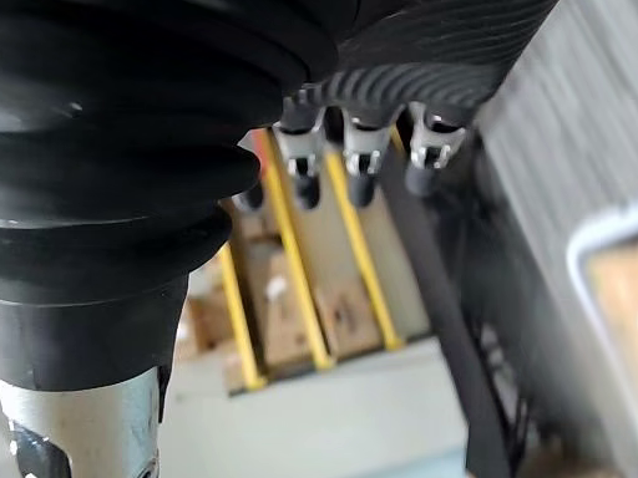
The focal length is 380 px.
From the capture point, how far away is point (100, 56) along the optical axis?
4.1cm

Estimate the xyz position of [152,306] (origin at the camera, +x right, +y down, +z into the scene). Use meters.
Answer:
(-0.034, 0.014, 0.075)

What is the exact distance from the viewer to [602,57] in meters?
0.944

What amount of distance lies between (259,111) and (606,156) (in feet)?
4.073

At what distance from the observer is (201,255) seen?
2.92 inches

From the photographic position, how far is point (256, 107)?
61 millimetres

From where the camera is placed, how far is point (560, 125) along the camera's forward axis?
3.819ft

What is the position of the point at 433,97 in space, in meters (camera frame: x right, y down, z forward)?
(0.032, -0.040, 0.109)

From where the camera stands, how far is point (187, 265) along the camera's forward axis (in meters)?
0.071

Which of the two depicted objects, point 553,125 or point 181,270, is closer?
point 181,270

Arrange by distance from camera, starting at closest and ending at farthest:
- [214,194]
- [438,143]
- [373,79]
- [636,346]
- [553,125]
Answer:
[214,194] < [373,79] < [438,143] < [636,346] < [553,125]

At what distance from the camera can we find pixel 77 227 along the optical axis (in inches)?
2.18

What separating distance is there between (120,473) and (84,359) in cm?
5.2

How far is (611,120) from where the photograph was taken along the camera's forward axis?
96.9 centimetres

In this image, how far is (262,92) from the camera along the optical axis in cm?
6.0

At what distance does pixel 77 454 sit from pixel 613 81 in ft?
3.996

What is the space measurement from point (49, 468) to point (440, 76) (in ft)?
0.444

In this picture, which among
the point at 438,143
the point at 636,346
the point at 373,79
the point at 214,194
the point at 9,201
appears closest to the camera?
the point at 9,201

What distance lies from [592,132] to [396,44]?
4.016 ft

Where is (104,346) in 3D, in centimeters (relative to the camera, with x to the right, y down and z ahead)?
(-4.2, 2.1, 7.2)

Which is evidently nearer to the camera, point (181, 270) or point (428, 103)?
point (181, 270)

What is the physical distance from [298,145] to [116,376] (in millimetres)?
112

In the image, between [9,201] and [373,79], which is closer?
[9,201]
